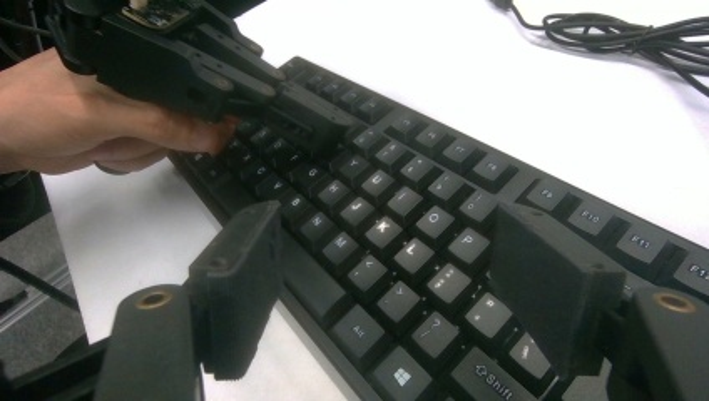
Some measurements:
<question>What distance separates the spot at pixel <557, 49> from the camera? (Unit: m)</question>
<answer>0.255 meters</answer>
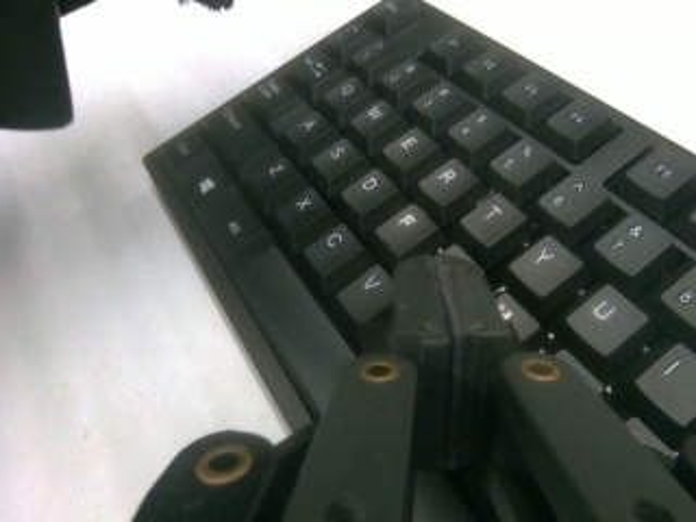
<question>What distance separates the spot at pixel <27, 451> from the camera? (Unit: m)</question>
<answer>0.150 meters</answer>
